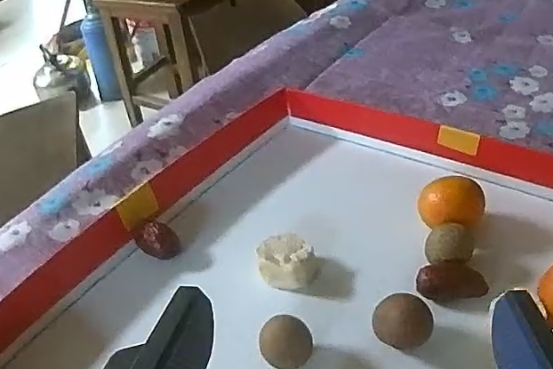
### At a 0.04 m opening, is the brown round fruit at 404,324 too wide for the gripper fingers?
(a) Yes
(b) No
b

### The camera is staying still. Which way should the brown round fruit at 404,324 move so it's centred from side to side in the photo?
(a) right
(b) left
b

